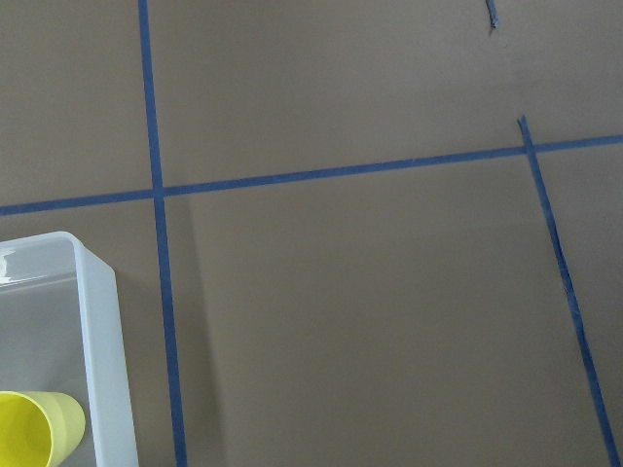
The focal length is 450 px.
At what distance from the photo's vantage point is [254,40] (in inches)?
19.63

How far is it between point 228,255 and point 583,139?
41.0cm

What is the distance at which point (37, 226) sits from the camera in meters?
0.437

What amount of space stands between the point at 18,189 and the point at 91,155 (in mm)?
75

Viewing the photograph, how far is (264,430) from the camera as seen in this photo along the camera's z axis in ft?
1.355

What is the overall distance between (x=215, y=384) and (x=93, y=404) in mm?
117

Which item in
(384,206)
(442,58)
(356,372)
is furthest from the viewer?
(442,58)

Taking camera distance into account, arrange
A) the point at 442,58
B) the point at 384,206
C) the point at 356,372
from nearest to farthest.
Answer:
the point at 356,372 < the point at 384,206 < the point at 442,58

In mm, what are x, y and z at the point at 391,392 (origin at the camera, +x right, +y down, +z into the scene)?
(76, 148, 429)

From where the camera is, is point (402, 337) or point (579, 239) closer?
point (402, 337)

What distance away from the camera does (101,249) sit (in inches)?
17.21

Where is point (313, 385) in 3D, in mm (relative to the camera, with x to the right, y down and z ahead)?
(2, 140, 425)

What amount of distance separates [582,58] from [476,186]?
0.214 m

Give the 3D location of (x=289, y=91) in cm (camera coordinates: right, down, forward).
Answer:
(-2.4, -15.6, 48.9)

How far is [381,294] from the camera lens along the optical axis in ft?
1.472

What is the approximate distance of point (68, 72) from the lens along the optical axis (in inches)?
18.63

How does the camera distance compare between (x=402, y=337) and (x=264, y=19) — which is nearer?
(x=402, y=337)

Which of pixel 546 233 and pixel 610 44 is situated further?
pixel 610 44

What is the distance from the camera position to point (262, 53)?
1.628 ft

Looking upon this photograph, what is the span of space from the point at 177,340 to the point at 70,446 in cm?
11.7

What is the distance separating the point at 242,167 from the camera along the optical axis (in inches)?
18.34

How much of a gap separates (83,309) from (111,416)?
0.296ft

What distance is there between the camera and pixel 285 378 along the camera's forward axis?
1.392 ft
